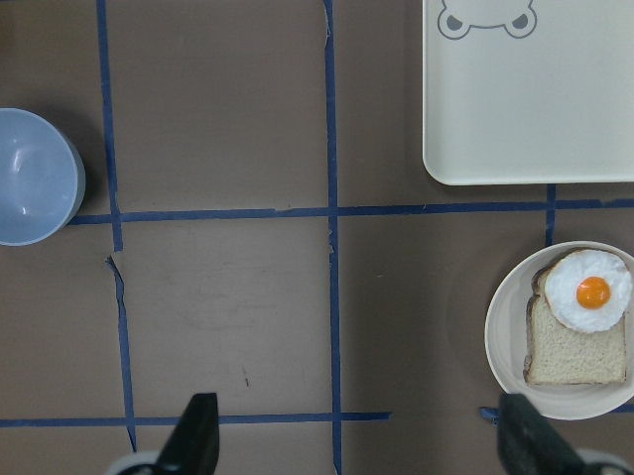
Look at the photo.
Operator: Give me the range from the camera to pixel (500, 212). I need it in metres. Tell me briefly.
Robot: Along the camera's viewing axis, pixel (500, 212) is 0.506 m out.
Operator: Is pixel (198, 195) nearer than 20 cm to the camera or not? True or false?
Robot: False
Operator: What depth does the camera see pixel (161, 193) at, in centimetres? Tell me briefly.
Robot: The range from the camera to pixel (161, 193) is 50.7 cm.
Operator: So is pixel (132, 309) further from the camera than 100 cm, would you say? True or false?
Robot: False
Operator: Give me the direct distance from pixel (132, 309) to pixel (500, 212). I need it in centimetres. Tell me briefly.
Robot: Going straight from pixel (132, 309) to pixel (500, 212) covers 42.5 cm.
